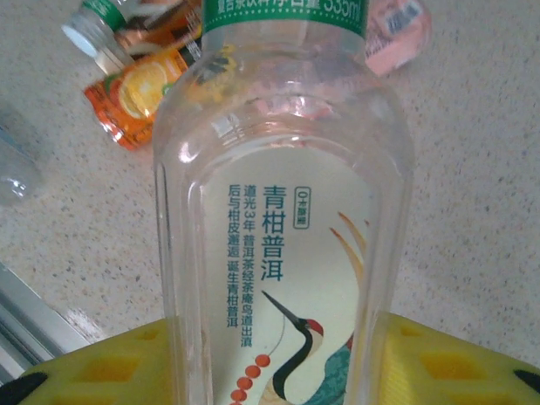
**Question:** I need the depth offset of the point at (x=143, y=33) relative to the point at (x=325, y=30), please. No need to be exact. Don't use digits.
**Answer:** Two hundred forty-eight millimetres.

**Question:** I need the depth offset of the point at (x=105, y=249) relative to the point at (x=108, y=346), please. No need to be exact. Don't use digits.
**Answer:** Two hundred twenty-three millimetres.

**Question:** Distance from the point at (x=187, y=348) to the point at (x=108, y=346)? No need to be exact. Don't use digits.
**Answer:** Seventeen millimetres.

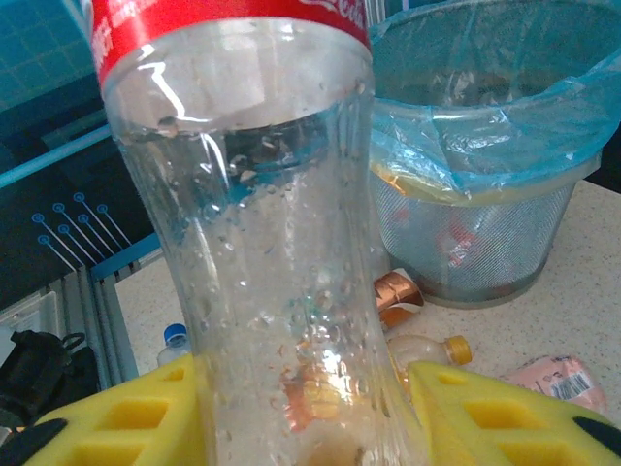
**Question:** I need the depth offset of the point at (x=443, y=68) relative to the point at (x=257, y=145), please. No need to be exact. Don't use digits.
**Answer:** Four hundred seventeen millimetres.

**Question:** Distance from the point at (x=257, y=145) to the point at (x=494, y=66)? No need to be exact. Don't use digits.
**Answer:** Five hundred six millimetres.

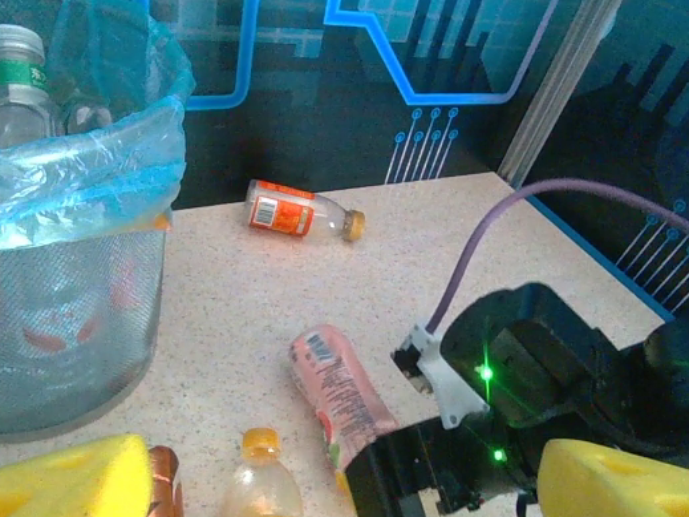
**Question:** I need the depth offset of the point at (x=308, y=56) relative to the point at (x=518, y=441), please. No need to be exact. Don't use digits.
**Answer:** Three hundred thirty-two millimetres.

**Question:** Distance from the point at (x=149, y=223) to the point at (x=491, y=364)? No need to be exact. Don't use digits.
**Answer:** Two hundred twenty-three millimetres.

